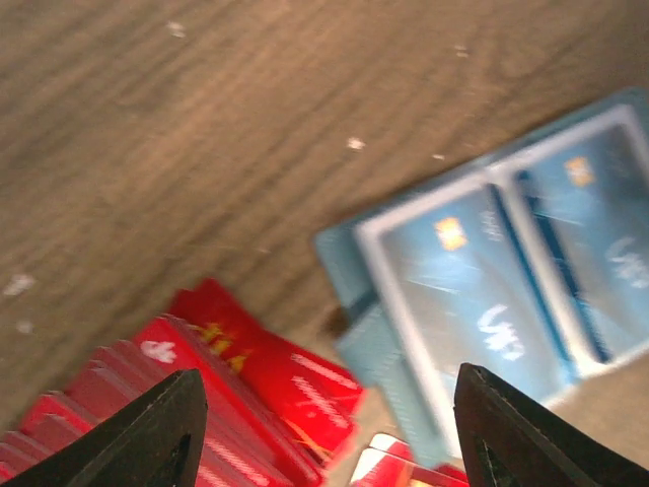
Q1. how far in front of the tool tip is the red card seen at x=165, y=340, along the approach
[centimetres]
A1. 4.6 cm

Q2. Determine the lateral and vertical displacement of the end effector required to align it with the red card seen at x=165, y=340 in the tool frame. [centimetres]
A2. left: 6.1 cm and down: 2.1 cm

